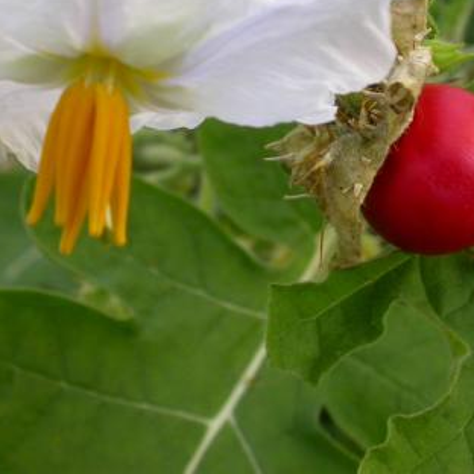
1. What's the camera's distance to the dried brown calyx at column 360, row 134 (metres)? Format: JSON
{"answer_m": 0.150}
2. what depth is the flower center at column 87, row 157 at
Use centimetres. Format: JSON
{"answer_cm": 14.6}
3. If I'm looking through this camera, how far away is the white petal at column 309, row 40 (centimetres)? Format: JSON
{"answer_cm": 14.0}
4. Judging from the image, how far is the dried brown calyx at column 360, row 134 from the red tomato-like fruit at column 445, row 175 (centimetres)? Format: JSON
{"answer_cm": 1.0}
